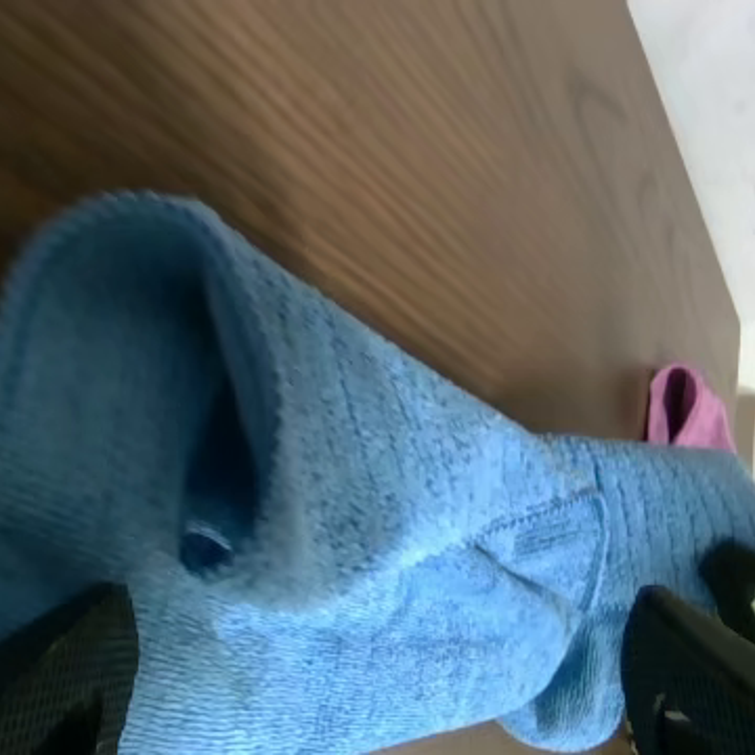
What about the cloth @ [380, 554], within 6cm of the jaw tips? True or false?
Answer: true
